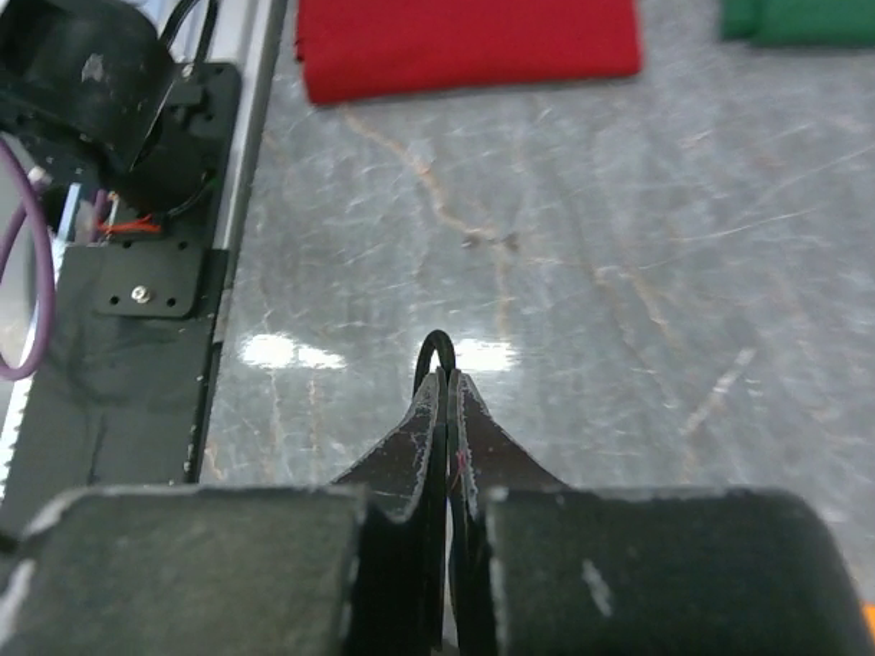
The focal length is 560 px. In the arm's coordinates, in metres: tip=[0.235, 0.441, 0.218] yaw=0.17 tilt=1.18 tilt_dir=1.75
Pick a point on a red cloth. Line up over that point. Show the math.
Red cloth: pixel (381, 30)
Spot straight below the gripper: (463, 450)
Error right in the picture ≈ -0.055 m
Error up in the picture ≈ 0.285 m
Picture right, in the arm's axes = (cos(yaw), sin(yaw)) = (cos(0.17), sin(0.17)) = (0.986, 0.169)
Picture up, in the arm's axes = (-sin(yaw), cos(yaw)) = (-0.169, 0.986)
Move = error right × picture right + error up × picture up = -0.055 × (0.986, 0.169) + 0.285 × (-0.169, 0.986) = (-0.102, 0.272) m
Target = tip + move = (0.235, 0.441) + (-0.102, 0.272) = (0.133, 0.713) m
Distance to move = √((-0.102)² + 0.272²) = 0.290 m
Lined up before the move (within 0.02 m)? 0.290 ≥ 0.02, so no
